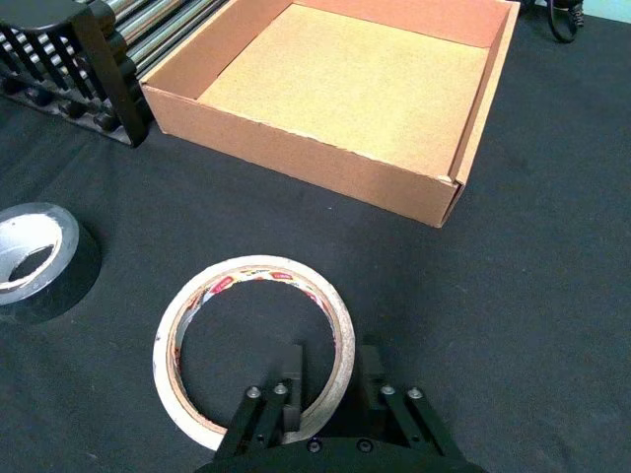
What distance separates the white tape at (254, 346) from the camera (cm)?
18.8 centimetres
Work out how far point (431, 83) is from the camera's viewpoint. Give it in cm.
29.7 centimetres
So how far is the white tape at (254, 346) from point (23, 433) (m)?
0.105 metres
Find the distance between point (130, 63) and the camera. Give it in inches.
9.4 inches
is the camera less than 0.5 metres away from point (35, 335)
yes
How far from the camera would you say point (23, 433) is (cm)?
16.8 centimetres
